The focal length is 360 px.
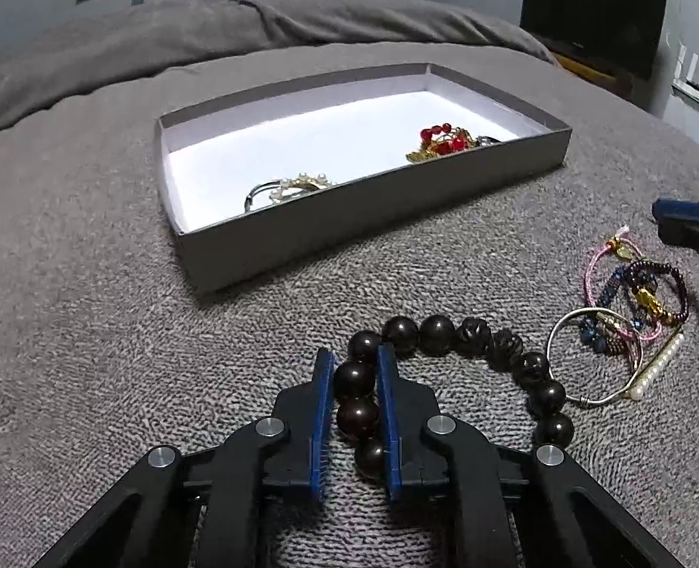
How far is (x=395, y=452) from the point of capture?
7.2cm

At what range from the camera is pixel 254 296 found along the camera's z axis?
158 mm

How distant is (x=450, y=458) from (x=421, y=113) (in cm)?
31.6

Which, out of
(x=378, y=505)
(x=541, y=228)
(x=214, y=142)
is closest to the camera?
(x=378, y=505)

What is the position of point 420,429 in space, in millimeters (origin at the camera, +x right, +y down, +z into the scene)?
(17, 35, 79)

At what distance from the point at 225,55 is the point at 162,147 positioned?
1.491ft

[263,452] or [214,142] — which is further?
[214,142]

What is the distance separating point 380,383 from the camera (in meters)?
0.101

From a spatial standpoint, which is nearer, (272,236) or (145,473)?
(145,473)

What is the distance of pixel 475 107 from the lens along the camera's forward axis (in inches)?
12.28

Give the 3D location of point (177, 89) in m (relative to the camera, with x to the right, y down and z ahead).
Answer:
(-0.246, -0.272, 0.409)

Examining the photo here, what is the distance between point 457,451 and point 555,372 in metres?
0.084

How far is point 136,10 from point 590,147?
49.78 inches

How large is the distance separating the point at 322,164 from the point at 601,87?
1357 millimetres

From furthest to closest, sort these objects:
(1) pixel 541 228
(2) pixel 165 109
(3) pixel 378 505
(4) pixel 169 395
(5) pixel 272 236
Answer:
1. (2) pixel 165 109
2. (1) pixel 541 228
3. (5) pixel 272 236
4. (4) pixel 169 395
5. (3) pixel 378 505

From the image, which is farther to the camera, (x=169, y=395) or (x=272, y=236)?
(x=272, y=236)

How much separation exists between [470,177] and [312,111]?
0.184 meters

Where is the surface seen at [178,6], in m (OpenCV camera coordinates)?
(-0.532, -0.838, 0.744)

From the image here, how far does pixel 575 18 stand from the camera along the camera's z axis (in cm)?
93.9

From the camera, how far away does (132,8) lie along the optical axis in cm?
73.4

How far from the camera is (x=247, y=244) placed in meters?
0.148

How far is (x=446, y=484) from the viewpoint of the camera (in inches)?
2.49

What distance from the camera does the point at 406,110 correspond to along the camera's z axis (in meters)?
0.310
